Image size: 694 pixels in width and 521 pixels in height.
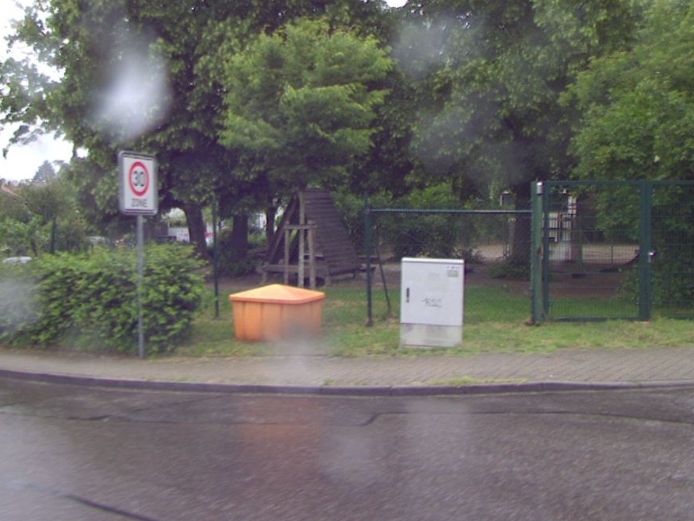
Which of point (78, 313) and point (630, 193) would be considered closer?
point (78, 313)

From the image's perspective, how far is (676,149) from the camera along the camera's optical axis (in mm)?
13282

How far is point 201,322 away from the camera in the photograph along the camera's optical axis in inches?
516

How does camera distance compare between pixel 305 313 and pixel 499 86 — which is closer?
pixel 305 313

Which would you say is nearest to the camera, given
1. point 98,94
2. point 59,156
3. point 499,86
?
point 499,86

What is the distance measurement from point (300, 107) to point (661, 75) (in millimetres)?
5899

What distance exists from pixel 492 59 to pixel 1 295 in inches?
494

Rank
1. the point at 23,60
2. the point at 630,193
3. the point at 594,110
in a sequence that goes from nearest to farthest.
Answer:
1. the point at 630,193
2. the point at 594,110
3. the point at 23,60

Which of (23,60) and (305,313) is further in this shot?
(23,60)

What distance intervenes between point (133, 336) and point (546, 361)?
6.29 m

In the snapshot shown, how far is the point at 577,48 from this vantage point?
17041 millimetres

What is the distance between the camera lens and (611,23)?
56.4 ft

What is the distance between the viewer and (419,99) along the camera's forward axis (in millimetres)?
20630

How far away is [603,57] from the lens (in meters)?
15.3

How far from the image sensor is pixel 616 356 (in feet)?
32.6

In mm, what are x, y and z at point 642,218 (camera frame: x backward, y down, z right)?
(-15068, -730, 5068)

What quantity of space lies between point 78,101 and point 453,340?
43.3ft

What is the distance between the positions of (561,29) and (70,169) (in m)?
13.5

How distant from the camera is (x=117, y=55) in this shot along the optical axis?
23.3m

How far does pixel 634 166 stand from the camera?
1408 centimetres

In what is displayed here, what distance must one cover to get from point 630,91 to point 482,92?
4.25 meters

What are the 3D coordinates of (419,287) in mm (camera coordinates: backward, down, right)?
(-10872, 341, 900)

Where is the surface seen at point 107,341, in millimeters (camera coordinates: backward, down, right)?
(-12694, 1316, -3975)
